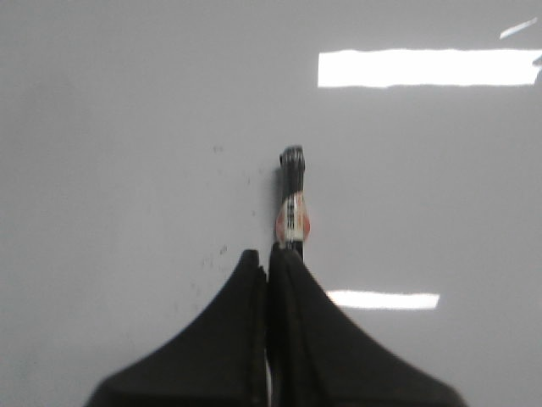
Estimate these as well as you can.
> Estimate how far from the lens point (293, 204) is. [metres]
Looks like 0.351 m.
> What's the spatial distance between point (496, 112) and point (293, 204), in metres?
About 0.223 m.
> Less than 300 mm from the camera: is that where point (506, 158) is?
No
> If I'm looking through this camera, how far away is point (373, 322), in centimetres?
It's about 34.8 cm away.
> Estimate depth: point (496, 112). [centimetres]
40.4 cm, roughly.
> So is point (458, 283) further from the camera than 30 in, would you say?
No
